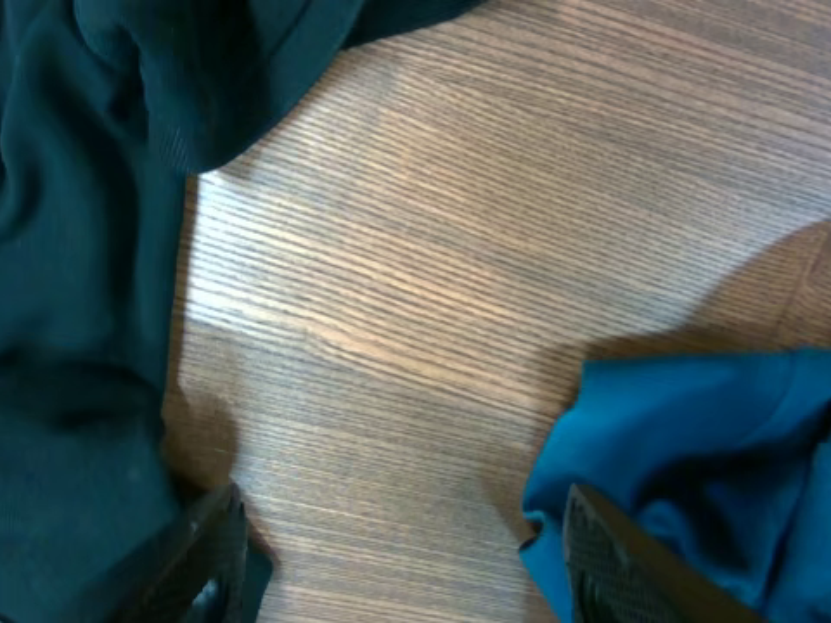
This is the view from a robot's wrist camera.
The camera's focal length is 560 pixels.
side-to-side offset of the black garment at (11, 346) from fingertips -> That's 124 mm to the left.
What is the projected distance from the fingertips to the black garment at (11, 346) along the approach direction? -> Looks like 80 mm.
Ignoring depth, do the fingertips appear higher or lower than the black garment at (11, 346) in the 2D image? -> In the 2D image, the fingertips appear lower than the black garment at (11, 346).
